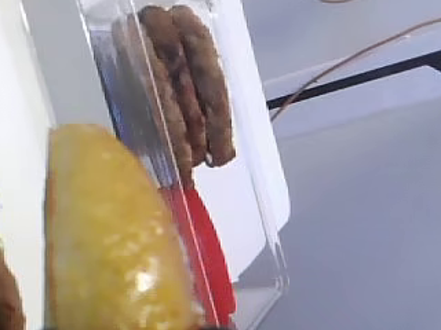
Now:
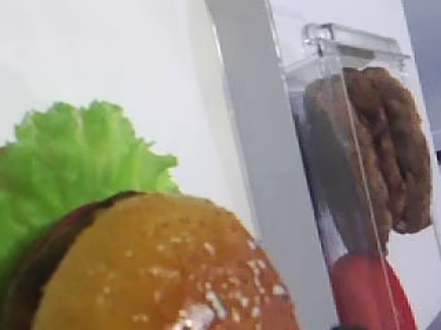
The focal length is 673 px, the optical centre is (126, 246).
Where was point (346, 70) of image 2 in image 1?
[149, 8]
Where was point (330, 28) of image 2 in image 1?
out of view
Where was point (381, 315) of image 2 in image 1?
[185, 242]
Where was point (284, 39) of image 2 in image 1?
out of view
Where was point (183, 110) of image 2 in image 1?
out of view
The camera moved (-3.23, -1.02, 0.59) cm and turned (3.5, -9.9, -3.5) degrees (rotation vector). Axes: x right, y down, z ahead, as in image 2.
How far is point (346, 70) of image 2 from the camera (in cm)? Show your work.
Match in image 1: (149, 8)
Lens distortion: small
Without the rotation = (149, 8) rotated by (-3.5, 9.9, 3.5) degrees = (279, 54)
Shift in x = 279 - 346 = -67 px
Pixels from centre = 279 - 126 = 153 px
Depth = (focal length * move right - pixels from centre * move ahead) / shift = (673 * (-3.23) - 153 * 0.59) / (-67) = (-2173.79 - 90.27) / (-67) = -2264.06 / (-67) = 33.8 cm
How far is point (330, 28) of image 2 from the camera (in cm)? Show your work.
Match in image 1: out of view, so can't triangulate
Estimated depth ~ 31.7 cm
